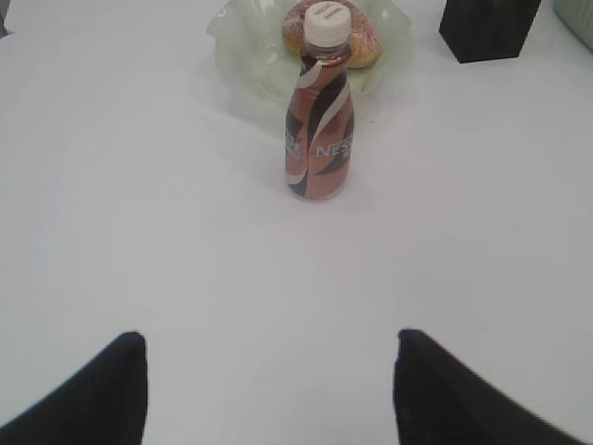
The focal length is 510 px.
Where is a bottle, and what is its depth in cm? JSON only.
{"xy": [319, 116], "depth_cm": 39.4}
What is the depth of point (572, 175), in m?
0.477
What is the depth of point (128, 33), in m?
0.644
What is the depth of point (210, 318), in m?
0.390
